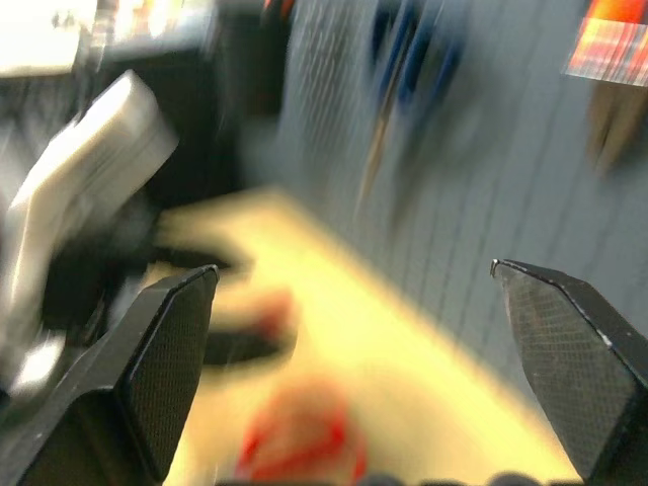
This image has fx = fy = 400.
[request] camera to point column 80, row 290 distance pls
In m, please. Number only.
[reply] 0.152
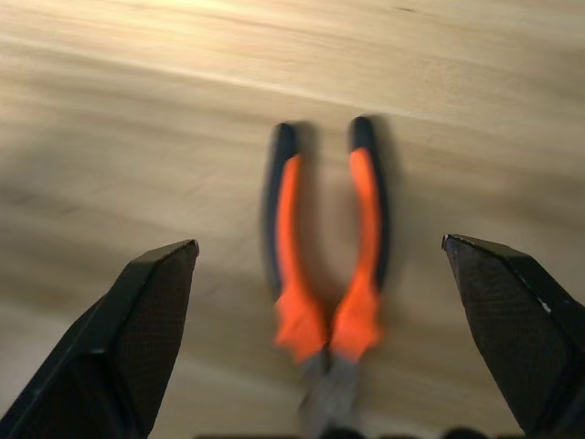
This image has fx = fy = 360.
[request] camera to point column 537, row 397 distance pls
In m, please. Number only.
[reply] 0.067
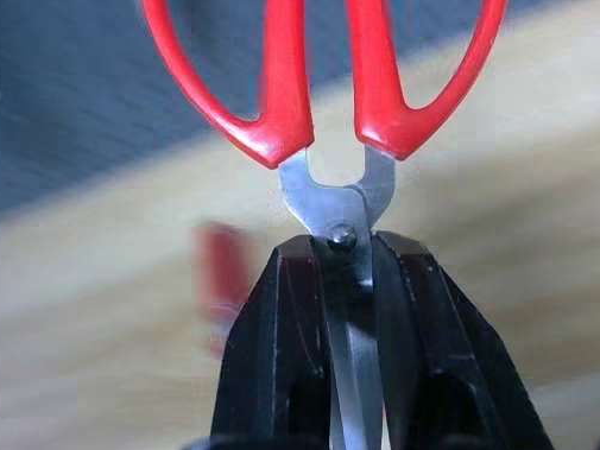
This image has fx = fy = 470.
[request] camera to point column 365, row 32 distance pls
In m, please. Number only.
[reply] 0.093
